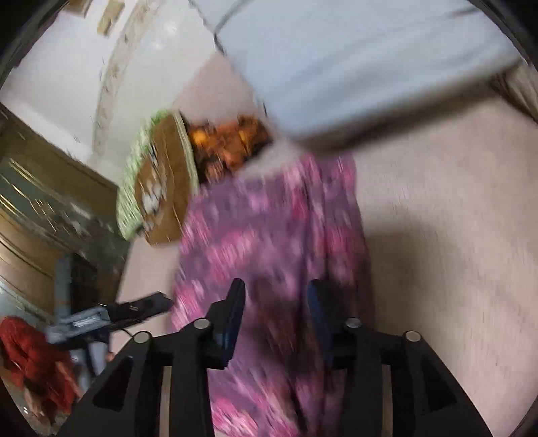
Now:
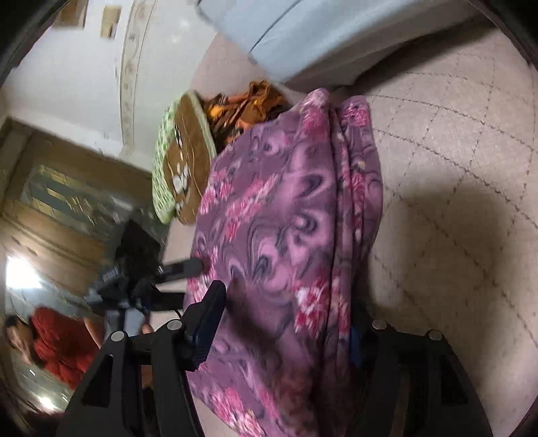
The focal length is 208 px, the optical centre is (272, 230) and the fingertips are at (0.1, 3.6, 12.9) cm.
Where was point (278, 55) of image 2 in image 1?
[290, 114]
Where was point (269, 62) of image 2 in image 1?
[282, 117]
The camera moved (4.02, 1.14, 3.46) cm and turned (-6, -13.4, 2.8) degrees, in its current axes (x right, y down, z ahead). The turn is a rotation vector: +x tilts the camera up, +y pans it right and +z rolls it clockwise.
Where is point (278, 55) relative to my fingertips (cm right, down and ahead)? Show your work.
Same point in image 1: (290, 114)
Lens distortion: large, but it has little effect on this depth
With the camera's turn undone = (290, 114) rotated by (6, 13.4, -2.8) degrees = (337, 75)
Shift in x = 337 - 278 = 59 px
Pixels from centre = 337 - 272 = 65 px
Depth = (focal length * move right - pixels from centre * move ahead) / shift = (208 * 4.02 - 65 * 3.46) / 59 = (836.16 - 224.9) / 59 = 611.26 / 59 = 10.4 cm
Right of the camera ~ 0.4 cm
Down from the camera ~ -11.9 cm
From the fingertips = (right, down, depth) - fingertips = (0.4, -11.9, 10.4) - (0.1, 3.6, 12.9) = (0.3, -15.5, -2.5) cm
Would the fingertips close on that exact spot? no
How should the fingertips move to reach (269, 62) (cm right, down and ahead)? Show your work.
Same point in image 1: (282, 117)
Lens distortion: large, but it has little effect on this depth
With the camera's turn undone = (282, 117) rotated by (6, 13.4, -2.8) degrees = (328, 80)
Shift in x = 328 - 269 = 59 px
Pixels from centre = 328 - 272 = 56 px
Depth = (focal length * move right - pixels from centre * move ahead) / shift = (208 * 4.02 - 56 * 3.46) / 59 = (836.16 - 193.76) / 59 = 642.4 / 59 = 10.9 cm
Right of the camera ~ -0.2 cm
Down from the camera ~ -11.6 cm
From the fingertips = (right, down, depth) - fingertips = (-0.2, -11.6, 10.9) - (0.1, 3.6, 12.9) = (-0.3, -15.2, -2.0) cm
Would the fingertips close on that exact spot? no
